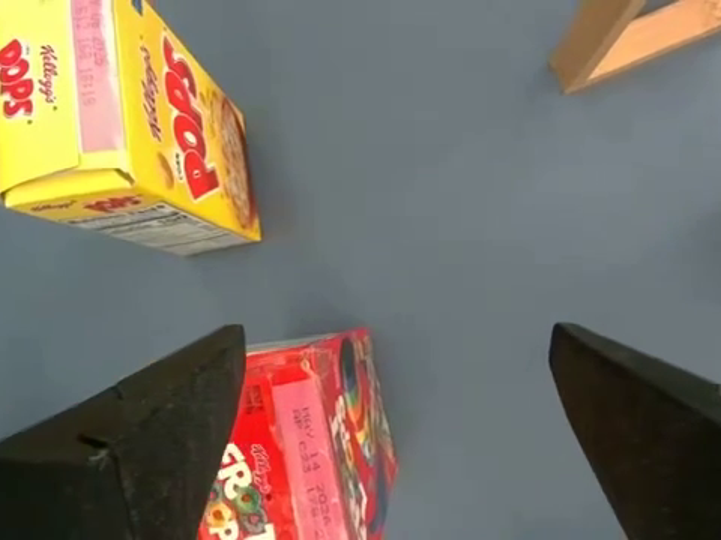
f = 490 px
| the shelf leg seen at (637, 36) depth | 9.2 inches |
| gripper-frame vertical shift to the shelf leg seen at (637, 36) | up by 3.0 inches |
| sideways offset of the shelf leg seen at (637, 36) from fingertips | right by 4.8 inches |
